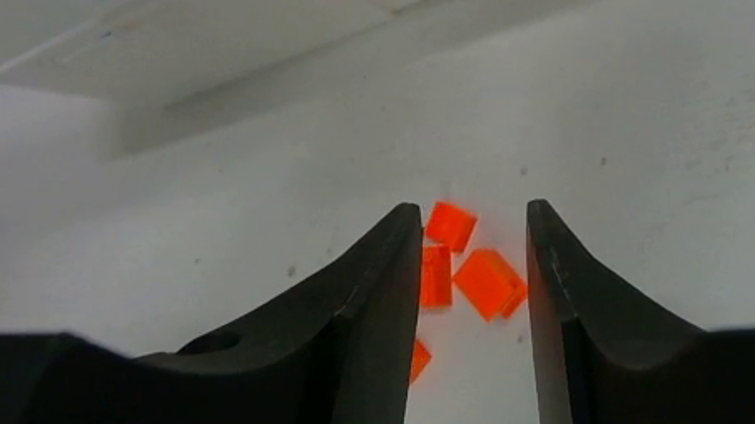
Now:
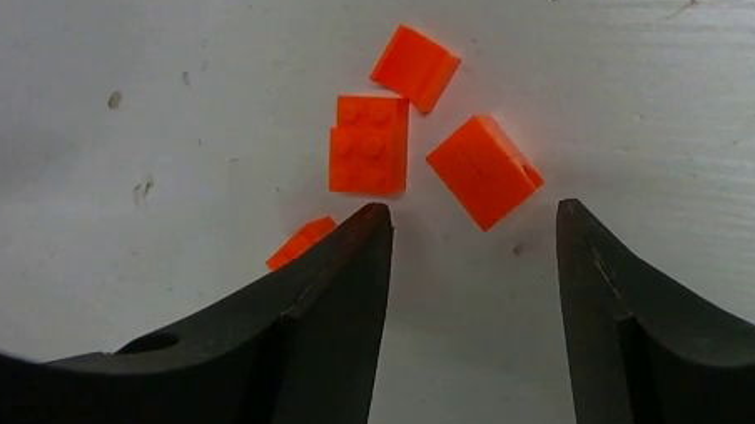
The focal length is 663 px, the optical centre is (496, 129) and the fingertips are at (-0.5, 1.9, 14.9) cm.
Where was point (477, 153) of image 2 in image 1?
[479, 271]
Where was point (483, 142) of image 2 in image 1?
[483, 263]
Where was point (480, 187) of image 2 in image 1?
[482, 293]
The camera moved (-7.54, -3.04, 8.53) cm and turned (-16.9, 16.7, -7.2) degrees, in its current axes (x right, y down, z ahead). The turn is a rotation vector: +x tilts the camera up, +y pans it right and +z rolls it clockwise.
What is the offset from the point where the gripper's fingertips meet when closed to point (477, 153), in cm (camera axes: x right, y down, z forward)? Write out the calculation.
In image 1: (479, 271)
Lens distortion: small
Corrected for the turn = (479, 271) rotated by (16.9, -16.7, 7.2) degrees = (274, 59)
Shift in x = 274 - 477 = -203 px
Pixels from centre = 274 - 496 = -222 px
Depth = (focal length · move right - pixels from centre · move ahead) / shift = (663 · (-7.54) - (-222) · 8.53) / (-203) = (-4999.02 - (-1893.66)) / (-203) = -3105.36 / (-203) = 15.3 cm
Right of the camera = (x - centre x) · depth / focal length = (477 - 496) · 15.3 / 663 = -0.4 cm
Down from the camera = (y - centre y) · depth / focal length = (153 - 129) · 15.3 / 663 = 0.6 cm
Offset = (right, down, depth) - fingertips = (-0.4, 0.6, 15.3) - (-0.5, 1.9, 14.9) = (0.1, -1.3, 0.4) cm
Would closing now pinch that exact spot? maybe
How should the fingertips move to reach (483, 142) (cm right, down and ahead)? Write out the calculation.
In image 1: (483, 263)
Lens distortion: small
Corrected for the turn = (483, 263) rotated by (16.9, -16.7, 7.2) degrees = (279, 51)
Shift in x = 279 - 483 = -204 px
Pixels from centre = 279 - 496 = -217 px
Depth = (focal length · move right - pixels from centre · move ahead) / shift = (663 · (-7.54) - (-217) · 8.53) / (-204) = (-4999.02 - (-1851.01)) / (-204) = -3148.01 / (-204) = 15.4 cm
Right of the camera = (x - centre x) · depth / focal length = (483 - 496) · 15.4 / 663 = -0.3 cm
Down from the camera = (y - centre y) · depth / focal length = (142 - 129) · 15.4 / 663 = 0.3 cm
Offset = (right, down, depth) - fingertips = (-0.3, 0.3, 15.4) - (-0.5, 1.9, 14.9) = (0.2, -1.6, 0.5) cm
Would closing now pinch that exact spot? no
